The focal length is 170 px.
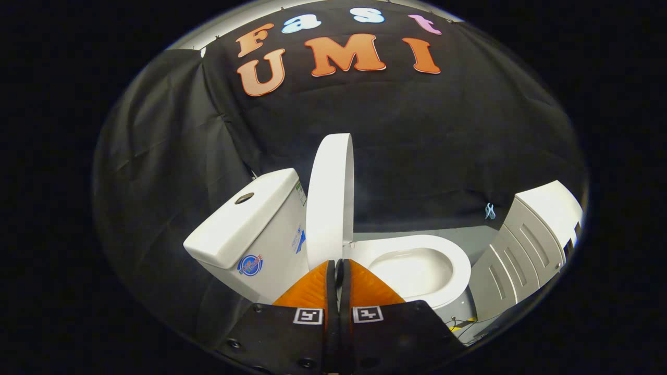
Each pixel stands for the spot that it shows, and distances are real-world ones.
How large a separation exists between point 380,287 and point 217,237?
10.21 inches

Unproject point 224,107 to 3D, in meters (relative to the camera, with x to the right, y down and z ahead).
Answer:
(-0.745, -0.650, 0.784)

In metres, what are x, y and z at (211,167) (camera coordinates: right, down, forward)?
(-0.727, -0.177, 0.768)

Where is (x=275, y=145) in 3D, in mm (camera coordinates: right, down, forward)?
(-390, -352, 975)

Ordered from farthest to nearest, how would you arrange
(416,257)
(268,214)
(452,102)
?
(452,102)
(416,257)
(268,214)

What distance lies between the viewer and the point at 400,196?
3.483 ft

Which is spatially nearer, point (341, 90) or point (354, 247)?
point (354, 247)

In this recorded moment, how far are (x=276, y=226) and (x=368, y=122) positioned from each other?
2.447ft

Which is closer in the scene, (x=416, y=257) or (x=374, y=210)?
(x=416, y=257)

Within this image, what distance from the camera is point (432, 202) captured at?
1.047 metres

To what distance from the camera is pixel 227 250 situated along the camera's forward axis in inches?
8.29

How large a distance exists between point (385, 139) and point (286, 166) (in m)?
0.640

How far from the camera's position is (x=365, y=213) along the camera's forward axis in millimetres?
1199

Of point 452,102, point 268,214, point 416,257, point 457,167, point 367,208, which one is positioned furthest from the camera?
point 367,208

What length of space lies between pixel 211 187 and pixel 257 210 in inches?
29.06

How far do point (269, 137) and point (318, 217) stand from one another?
39.21 inches

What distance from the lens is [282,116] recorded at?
0.850m

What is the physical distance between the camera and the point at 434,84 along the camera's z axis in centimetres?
61.2

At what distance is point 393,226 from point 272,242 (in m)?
1.084

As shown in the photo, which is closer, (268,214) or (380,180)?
(268,214)

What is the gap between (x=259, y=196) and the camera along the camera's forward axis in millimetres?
351

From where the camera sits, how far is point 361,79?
66.7 centimetres

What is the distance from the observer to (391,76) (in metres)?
0.636
